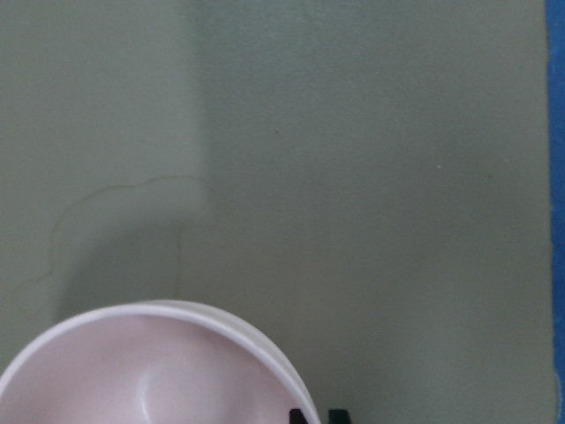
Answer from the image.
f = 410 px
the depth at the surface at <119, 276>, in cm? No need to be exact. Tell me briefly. 21 centimetres from the camera.
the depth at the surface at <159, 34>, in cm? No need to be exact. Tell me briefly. 19 centimetres from the camera.
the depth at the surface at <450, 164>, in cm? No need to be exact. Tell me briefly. 19 centimetres from the camera.
